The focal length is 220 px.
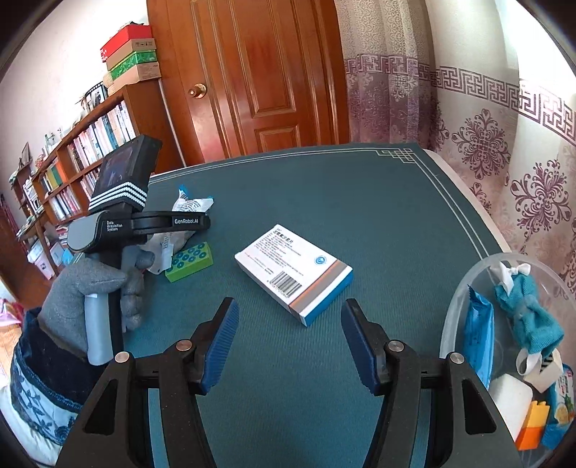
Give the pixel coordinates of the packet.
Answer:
(189, 207)

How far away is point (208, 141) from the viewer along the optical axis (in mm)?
920

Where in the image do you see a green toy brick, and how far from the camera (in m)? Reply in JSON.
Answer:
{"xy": [190, 262], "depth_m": 0.236}

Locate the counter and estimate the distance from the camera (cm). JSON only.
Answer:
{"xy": [324, 202], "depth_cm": 29.9}

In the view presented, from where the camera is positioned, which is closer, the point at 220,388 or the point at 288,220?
the point at 220,388

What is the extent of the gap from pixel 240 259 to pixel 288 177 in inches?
7.83

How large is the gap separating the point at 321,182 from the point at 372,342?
293mm

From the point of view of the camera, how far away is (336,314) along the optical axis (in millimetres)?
182

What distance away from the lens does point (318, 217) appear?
10.92 inches

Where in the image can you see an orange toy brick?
(533, 425)

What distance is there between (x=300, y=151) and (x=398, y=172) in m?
0.210

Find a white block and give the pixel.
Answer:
(509, 403)

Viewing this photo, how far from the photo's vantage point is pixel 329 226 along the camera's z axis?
0.262 metres

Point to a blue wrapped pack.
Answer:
(477, 342)

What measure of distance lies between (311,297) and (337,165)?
0.274m

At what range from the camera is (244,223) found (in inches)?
11.51

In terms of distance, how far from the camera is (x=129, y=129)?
0.732m

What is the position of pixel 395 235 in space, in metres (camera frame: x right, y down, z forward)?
(0.122, -0.010, 0.234)

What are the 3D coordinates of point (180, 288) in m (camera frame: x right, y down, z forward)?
(-0.124, 0.051, 0.229)

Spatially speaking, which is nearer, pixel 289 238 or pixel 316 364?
pixel 316 364

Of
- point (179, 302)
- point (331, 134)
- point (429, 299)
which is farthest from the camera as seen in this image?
point (331, 134)

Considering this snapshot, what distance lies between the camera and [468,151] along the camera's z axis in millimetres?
294

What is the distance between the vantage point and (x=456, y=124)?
28.2 centimetres
